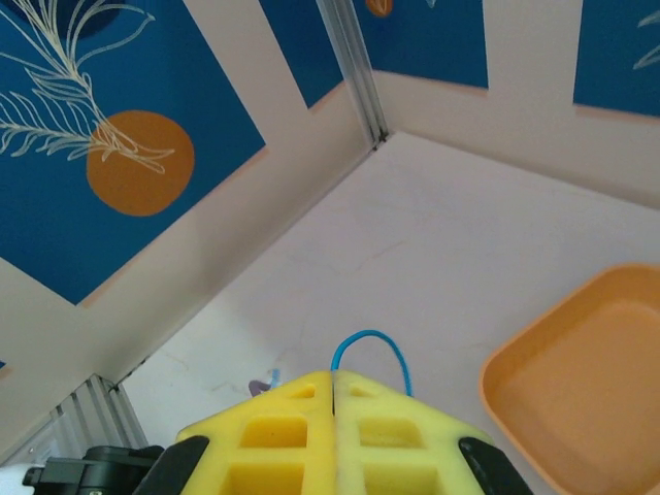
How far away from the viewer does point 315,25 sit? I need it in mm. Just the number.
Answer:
700
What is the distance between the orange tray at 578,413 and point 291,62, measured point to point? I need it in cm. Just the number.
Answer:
65.6
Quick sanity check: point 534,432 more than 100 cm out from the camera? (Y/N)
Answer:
N.
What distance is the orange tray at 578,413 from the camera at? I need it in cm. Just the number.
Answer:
41.9
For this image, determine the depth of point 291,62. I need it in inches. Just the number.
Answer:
27.6
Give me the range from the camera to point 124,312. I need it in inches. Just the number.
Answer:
27.2
